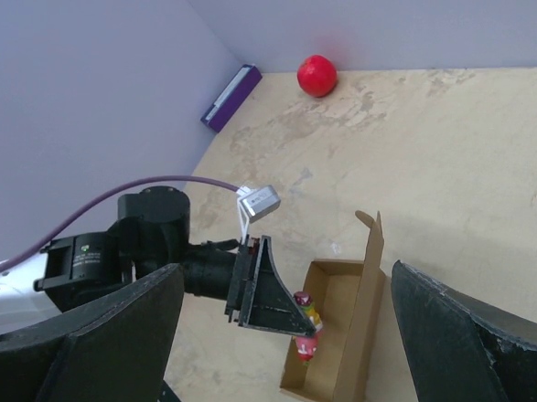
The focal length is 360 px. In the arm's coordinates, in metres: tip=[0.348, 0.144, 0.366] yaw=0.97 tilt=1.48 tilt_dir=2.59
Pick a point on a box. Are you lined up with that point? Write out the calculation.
Box: pixel (346, 288)
Where the gripper would land if it went straight down: (461, 388)
Error right in the picture ≈ -0.121 m
Error up in the picture ≈ 0.147 m
Picture right, in the arm's axes = (cos(yaw), sin(yaw)) = (cos(0.97), sin(0.97)) = (0.565, 0.825)
Picture up, in the arm's axes = (-sin(yaw), cos(yaw)) = (-0.825, 0.565)
Move = error right × picture right + error up × picture up = -0.121 × (0.565, 0.825) + 0.147 × (-0.825, 0.565) = (-0.190, -0.017) m
Goal = tip + move = (0.348, 0.144) + (-0.190, -0.017) = (0.158, 0.127) m
Distance to move = √((-0.190)² + (-0.017)²) = 0.191 m
Lined up (within 0.02 m)? 0.191 ≥ 0.02, so no
